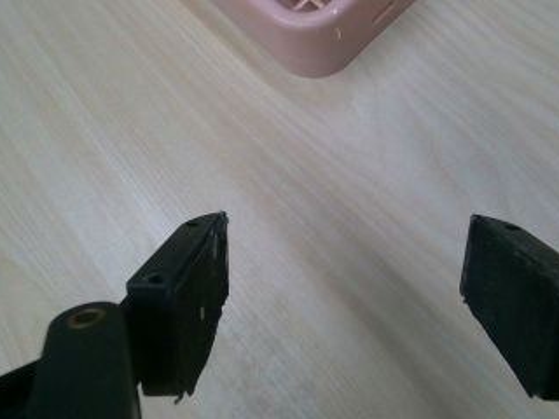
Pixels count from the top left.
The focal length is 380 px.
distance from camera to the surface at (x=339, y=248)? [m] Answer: 0.156 metres
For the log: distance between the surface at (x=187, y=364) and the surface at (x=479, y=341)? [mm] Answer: 115 millimetres
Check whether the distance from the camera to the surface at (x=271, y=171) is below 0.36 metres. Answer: Yes
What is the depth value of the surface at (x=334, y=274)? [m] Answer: 0.155 metres
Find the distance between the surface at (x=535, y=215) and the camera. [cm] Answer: 14.2 centimetres
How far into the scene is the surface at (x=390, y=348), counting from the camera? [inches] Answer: 5.7 inches
